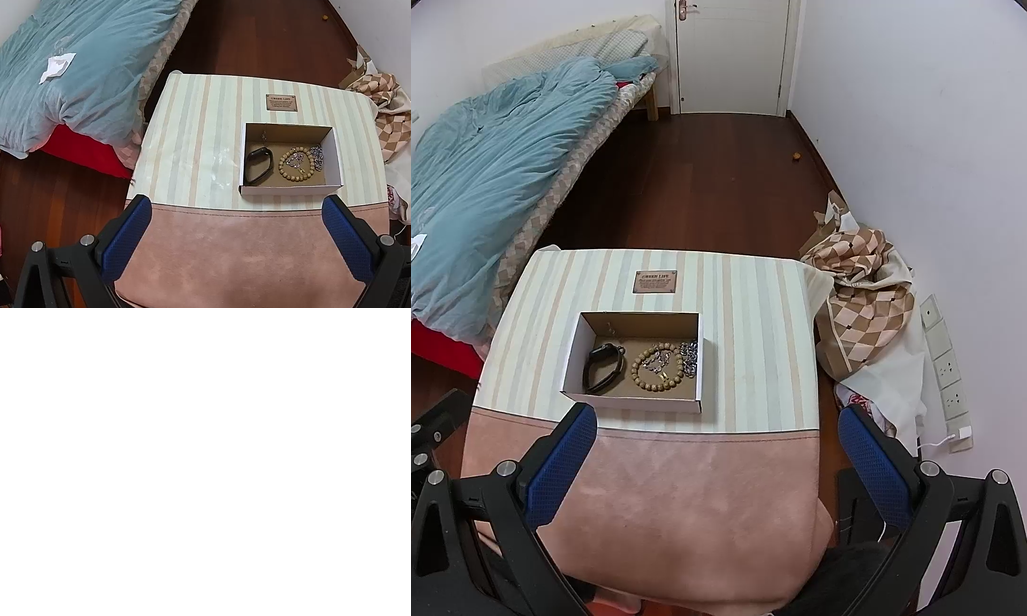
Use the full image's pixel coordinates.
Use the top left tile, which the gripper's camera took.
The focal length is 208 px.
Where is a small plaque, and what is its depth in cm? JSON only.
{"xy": [281, 103], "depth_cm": 49.0}
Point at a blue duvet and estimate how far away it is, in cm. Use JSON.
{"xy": [82, 41], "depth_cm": 40.1}
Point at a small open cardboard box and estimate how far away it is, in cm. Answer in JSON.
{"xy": [334, 156], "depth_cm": 35.6}
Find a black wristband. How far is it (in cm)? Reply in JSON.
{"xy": [259, 165], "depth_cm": 41.3}
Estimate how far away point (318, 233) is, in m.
0.34
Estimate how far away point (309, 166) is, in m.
0.41
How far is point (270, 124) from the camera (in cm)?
38.0
